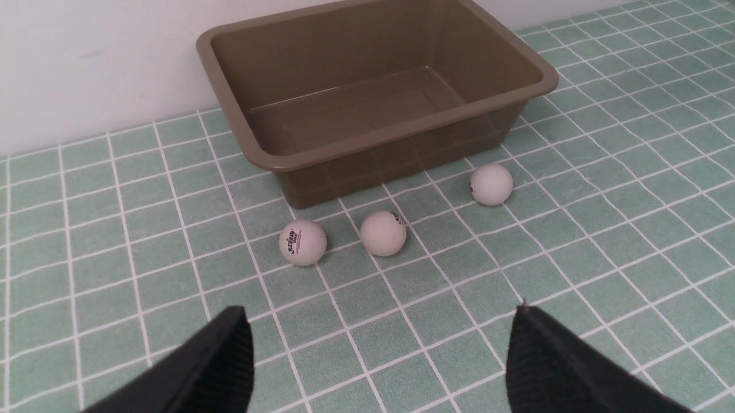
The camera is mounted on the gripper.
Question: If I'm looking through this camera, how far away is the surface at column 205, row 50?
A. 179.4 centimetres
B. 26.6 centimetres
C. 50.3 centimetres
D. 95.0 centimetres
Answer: C. 50.3 centimetres

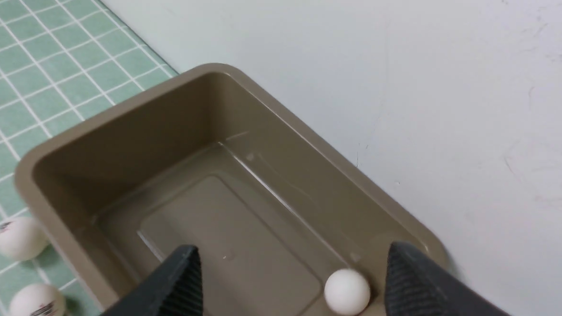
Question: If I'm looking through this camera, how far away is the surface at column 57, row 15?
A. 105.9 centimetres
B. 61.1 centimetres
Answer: B. 61.1 centimetres

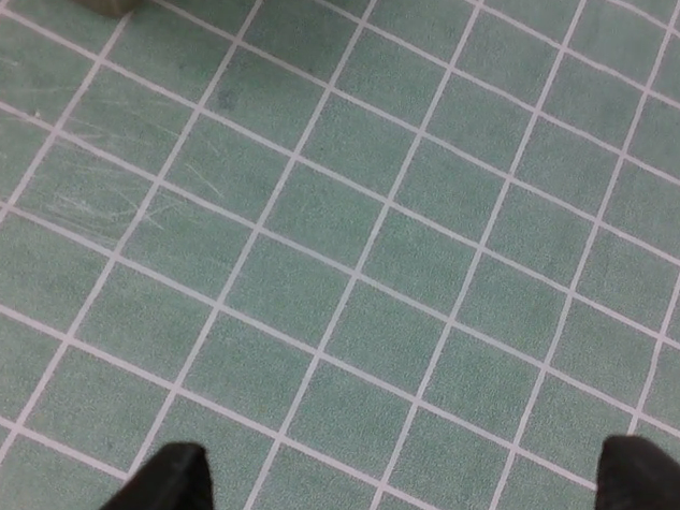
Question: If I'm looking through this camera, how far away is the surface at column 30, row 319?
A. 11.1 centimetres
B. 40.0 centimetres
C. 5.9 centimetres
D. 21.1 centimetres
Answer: B. 40.0 centimetres

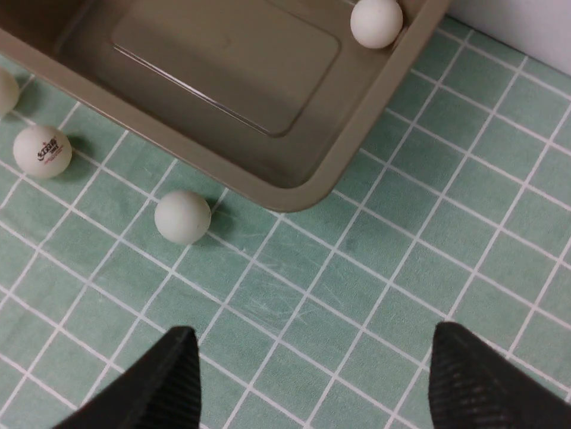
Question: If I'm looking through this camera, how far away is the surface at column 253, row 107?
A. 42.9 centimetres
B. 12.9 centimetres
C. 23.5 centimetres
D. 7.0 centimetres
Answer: A. 42.9 centimetres

